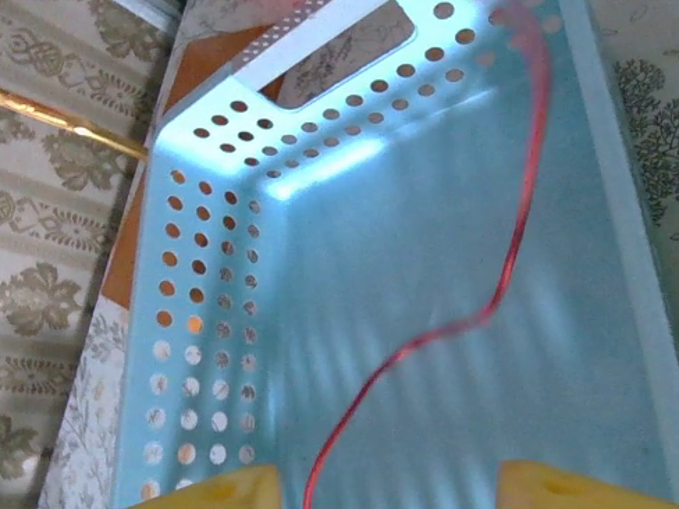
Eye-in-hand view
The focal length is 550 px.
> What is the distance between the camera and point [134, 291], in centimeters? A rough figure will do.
25cm
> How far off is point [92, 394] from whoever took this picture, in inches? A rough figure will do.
17in
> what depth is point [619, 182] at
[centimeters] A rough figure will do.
11cm
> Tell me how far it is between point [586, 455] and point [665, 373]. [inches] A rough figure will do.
4in
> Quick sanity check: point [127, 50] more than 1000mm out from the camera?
nope
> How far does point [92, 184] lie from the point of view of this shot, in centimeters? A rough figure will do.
55cm
